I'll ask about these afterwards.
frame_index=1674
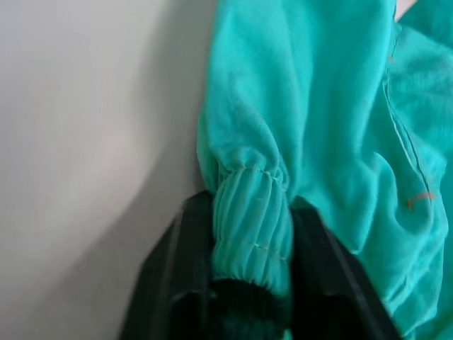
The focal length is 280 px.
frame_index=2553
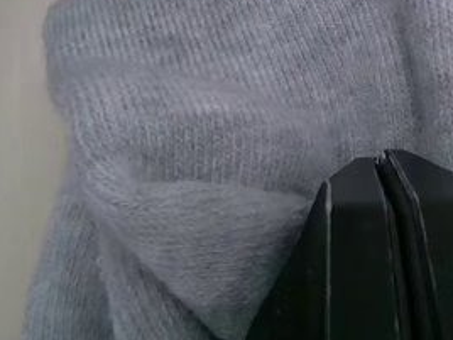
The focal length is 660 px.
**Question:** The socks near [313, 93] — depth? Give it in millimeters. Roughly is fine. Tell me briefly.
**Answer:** Somewhere near 104 mm.

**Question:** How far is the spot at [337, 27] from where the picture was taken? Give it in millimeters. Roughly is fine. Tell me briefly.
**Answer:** It's roughly 106 mm from the lens.

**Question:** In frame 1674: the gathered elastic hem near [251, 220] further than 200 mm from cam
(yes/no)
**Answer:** no

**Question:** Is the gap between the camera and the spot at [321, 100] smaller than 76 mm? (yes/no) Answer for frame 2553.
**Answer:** no

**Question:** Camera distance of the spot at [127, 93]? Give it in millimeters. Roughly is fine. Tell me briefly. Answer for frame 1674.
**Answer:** Roughly 86 mm from the viewpoint.

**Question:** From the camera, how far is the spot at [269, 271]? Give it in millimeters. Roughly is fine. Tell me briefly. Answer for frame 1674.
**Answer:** The spot at [269, 271] sits about 62 mm away.

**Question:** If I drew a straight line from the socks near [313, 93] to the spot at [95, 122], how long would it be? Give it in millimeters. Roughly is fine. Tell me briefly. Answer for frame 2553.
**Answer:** Close to 33 mm.

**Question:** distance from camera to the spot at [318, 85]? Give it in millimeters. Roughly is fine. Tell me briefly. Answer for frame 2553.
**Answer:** It's about 104 mm away.

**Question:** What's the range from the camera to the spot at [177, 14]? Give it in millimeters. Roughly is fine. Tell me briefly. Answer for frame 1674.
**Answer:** 93 mm from the camera.

